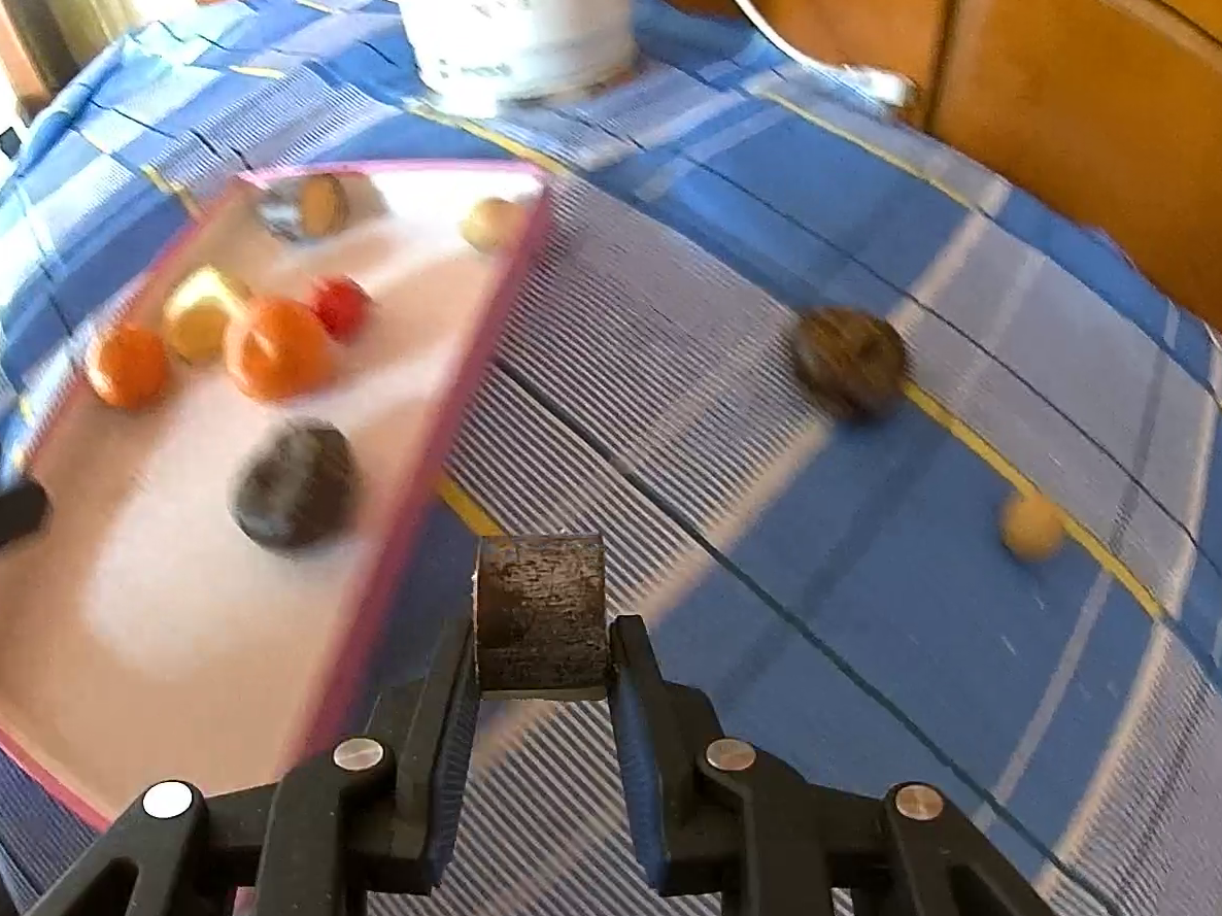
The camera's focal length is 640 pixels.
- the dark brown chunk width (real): 0.02 m
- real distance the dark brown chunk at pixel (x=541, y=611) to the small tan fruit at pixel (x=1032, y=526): 0.18 m
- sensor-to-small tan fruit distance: 0.17 m
